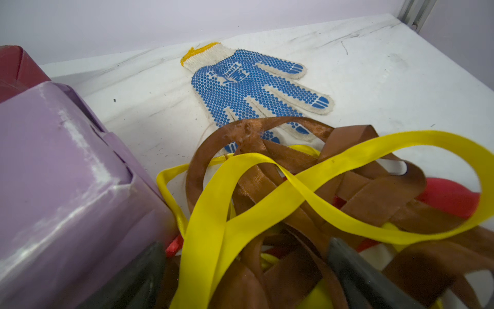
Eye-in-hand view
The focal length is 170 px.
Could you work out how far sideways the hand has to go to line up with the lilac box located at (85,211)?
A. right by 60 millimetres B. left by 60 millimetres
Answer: B
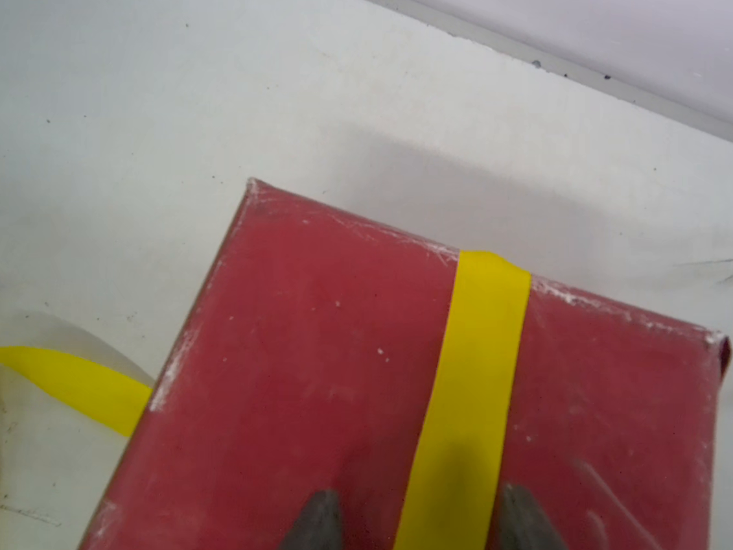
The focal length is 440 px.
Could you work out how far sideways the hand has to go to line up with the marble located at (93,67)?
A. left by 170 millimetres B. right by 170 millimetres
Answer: A
